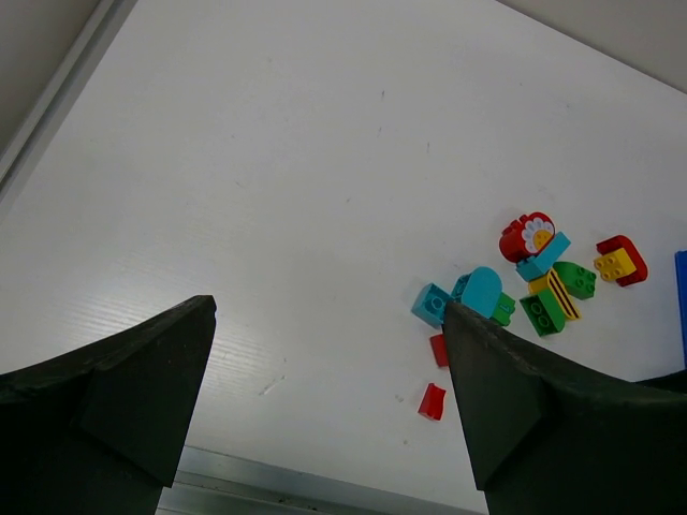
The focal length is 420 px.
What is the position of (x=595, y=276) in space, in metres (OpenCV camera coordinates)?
(0.303, 0.018, 0.503)

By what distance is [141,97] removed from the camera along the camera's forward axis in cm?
42.9

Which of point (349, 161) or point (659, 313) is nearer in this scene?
point (349, 161)

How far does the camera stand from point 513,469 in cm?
8.8

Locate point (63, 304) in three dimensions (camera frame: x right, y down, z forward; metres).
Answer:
(-0.236, 0.036, 0.353)

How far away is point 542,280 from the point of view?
1.552 ft

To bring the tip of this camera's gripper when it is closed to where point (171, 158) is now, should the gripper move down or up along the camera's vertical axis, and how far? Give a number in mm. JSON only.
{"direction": "up", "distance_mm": 119}

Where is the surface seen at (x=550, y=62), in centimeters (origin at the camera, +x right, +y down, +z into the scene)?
(31.3, -30.1, 63.3)

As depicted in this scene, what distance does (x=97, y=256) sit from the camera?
14.61 inches

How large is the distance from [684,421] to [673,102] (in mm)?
869

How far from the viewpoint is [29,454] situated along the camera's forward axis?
6.3 cm

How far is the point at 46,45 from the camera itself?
428 mm

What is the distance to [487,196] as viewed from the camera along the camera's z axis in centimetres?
51.6

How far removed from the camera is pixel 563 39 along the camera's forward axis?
2.164ft

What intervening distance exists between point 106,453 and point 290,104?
0.449 m

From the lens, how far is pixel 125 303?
1.202 ft

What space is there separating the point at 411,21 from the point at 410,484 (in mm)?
568

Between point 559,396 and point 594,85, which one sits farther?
point 594,85

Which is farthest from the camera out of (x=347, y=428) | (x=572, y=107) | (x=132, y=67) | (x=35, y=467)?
(x=572, y=107)

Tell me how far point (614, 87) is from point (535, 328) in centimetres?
44.9

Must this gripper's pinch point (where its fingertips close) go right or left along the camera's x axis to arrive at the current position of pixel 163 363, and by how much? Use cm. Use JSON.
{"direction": "left", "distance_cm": 4.1}

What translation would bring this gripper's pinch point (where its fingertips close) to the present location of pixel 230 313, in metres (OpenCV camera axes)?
(-0.098, 0.032, 0.239)

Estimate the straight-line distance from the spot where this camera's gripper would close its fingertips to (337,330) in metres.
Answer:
0.267

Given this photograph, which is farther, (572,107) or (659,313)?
(572,107)

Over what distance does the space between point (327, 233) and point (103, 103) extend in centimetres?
25.8

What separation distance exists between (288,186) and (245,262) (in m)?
0.096

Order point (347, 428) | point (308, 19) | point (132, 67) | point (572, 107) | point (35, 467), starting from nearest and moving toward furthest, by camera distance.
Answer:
point (35, 467) < point (347, 428) < point (132, 67) < point (308, 19) < point (572, 107)
